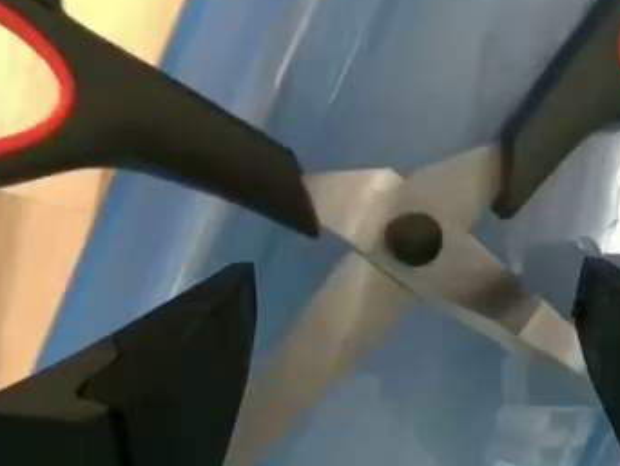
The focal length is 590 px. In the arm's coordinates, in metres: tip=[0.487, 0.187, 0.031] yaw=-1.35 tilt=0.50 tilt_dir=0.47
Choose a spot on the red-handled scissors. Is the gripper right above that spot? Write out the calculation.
Red-handled scissors: pixel (408, 236)
Where the gripper would land: (420, 285)
Gap right in the image: about -0.002 m
Gap up in the image: about 0.010 m
Image right, in the arm's axes = (cos(yaw), sin(yaw)) = (cos(-1.35), sin(-1.35)) = (0.219, -0.976)
Image up, in the arm's axes = (-sin(yaw), cos(yaw)) = (0.976, 0.219)
Move = gap right * image right + gap up * image up = -0.002 * (0.219, -0.976) + 0.010 * (0.976, 0.219) = (0.009, 0.004) m
New position = tip + move = (0.487, 0.187) + (0.009, 0.004) = (0.496, 0.191) m
Distance to move = sqrt(0.009^2 + 0.004^2) = 0.010 m
Lined up (within 0.02 m)? 0.010 < 0.02, so yes
